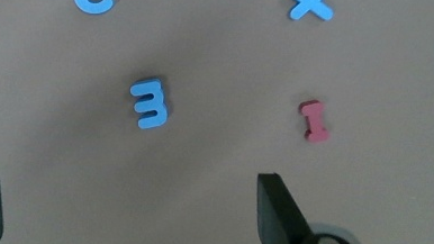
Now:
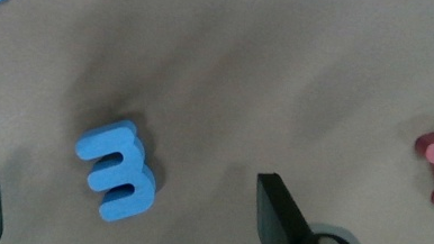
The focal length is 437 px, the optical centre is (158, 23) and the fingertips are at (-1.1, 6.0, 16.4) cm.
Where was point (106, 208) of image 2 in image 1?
[141, 121]
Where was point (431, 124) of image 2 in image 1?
[307, 97]
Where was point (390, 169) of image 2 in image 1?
[284, 118]
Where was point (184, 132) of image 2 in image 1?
[185, 88]
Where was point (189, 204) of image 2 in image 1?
[183, 125]
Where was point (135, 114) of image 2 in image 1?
[162, 75]
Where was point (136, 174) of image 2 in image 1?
[159, 106]
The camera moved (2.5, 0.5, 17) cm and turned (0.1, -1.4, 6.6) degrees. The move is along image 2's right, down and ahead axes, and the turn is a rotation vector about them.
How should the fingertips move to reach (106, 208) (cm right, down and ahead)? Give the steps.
In image 1: (141, 121)
Lens distortion: small
Corrected for the turn = (141, 121) rotated by (-0.1, 1.4, -6.6) degrees = (163, 122)
Parallax in y = 122 − 208 = -86 px
Pixels from centre = 122 − 23 = 99 px
Depth = (focal length × move down − pixels from centre × move ahead) / parallax = (437 × 0.5 − 99 × 17) / (-86) = (218.5 − 1683) / (-86) = -1464.5 / (-86) = 17.0 cm
Right of the camera = (x − centre x) × depth / focal length = (106 − 158) × 17.0 / 437 = -2.0 cm
Down from the camera = (y − centre y) × depth / focal length = (208 − 23) × 17.0 / 437 = 7.2 cm
Offset = (right, down, depth) − fingertips = (-2.0, 7.2, 17.0) − (-1.1, 6.0, 16.4) = (-0.9, 1.2, 0.6) cm
Is that point where the fingertips would close? maybe
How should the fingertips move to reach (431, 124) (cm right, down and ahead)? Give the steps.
In image 1: (307, 97)
Lens distortion: small
Corrected for the turn = (307, 97) rotated by (-0.1, 1.4, -6.6) degrees = (327, 80)
Parallax in x = 327 − 431 = -104 px
Pixels from centre = 327 − 158 = 169 px
Depth = (focal length × move right − pixels from centre × move ahead) / parallax = (437 × 2.5 − 169 × 17) / (-104) = (1092.5 − 2873) / (-104) = -1780.5 / (-104) = 17.1 cm
Right of the camera = (x − centre x) × depth / focal length = (431 − 158) × 17.1 / 437 = 10.7 cm
Down from the camera = (y − centre y) × depth / focal length = (124 − 23) × 17.1 / 437 = 4.0 cm
Offset = (right, down, depth) − fingertips = (10.7, 4.0, 17.1) − (-1.1, 6.0, 16.4) = (11.8, -2.0, 0.7) cm
Is that point where the fingertips would close? no
